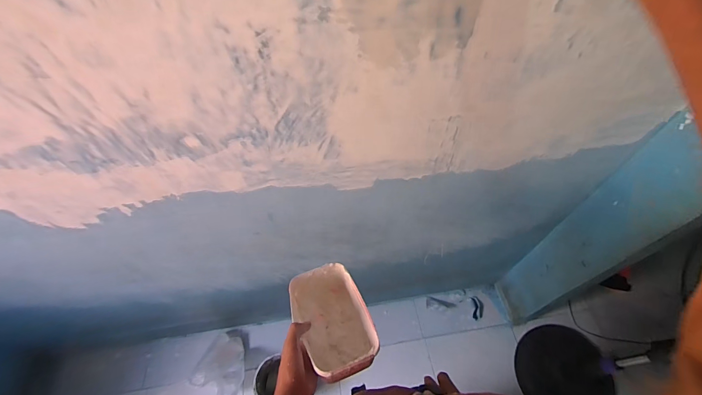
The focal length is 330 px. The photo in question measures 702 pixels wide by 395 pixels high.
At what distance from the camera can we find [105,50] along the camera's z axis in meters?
0.416

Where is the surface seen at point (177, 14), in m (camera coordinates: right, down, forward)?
(-0.201, -0.212, 0.392)

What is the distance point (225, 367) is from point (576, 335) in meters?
1.479

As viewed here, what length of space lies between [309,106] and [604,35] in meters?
0.461

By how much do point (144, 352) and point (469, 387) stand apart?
4.868ft

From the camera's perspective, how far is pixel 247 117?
53.7cm

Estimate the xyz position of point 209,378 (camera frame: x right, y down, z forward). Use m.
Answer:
(-0.561, 0.721, 1.332)

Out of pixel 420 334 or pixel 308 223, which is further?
pixel 420 334

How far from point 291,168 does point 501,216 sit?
759 millimetres

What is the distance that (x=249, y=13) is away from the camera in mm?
403

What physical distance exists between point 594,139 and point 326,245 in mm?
705

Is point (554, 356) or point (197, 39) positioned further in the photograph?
point (554, 356)

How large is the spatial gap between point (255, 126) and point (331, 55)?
0.178m

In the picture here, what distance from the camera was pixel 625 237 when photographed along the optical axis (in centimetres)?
90.9

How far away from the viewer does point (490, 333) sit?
152.0cm

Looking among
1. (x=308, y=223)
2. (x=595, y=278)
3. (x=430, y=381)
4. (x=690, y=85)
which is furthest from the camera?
(x=595, y=278)

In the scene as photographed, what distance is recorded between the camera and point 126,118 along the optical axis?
501mm

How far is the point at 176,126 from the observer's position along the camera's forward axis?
533mm

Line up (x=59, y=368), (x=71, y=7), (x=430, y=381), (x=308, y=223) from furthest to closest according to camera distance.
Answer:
1. (x=59, y=368)
2. (x=308, y=223)
3. (x=430, y=381)
4. (x=71, y=7)

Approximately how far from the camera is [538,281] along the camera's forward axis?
1303mm

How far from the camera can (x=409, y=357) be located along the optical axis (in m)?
1.468

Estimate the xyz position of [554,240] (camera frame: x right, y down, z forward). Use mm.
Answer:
(711, 149, 1147)

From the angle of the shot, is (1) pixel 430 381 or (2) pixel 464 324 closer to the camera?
(1) pixel 430 381
